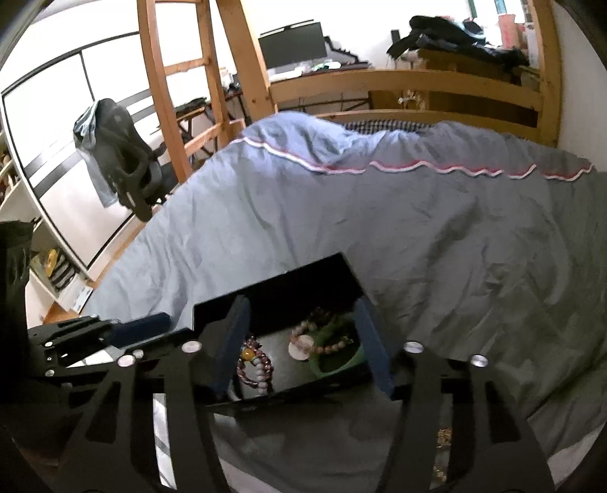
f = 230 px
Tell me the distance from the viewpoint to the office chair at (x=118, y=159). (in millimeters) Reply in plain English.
Somewhere near 987mm.
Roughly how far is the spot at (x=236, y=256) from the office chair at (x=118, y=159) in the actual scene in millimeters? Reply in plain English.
Roughly 1291mm in a straight line.
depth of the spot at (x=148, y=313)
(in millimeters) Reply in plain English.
Roughly 265mm from the viewpoint.
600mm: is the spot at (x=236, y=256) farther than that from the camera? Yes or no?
No.
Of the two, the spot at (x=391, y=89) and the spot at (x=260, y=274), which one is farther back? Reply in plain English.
The spot at (x=391, y=89), by depth.
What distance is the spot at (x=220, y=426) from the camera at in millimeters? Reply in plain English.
Roughly 178mm.
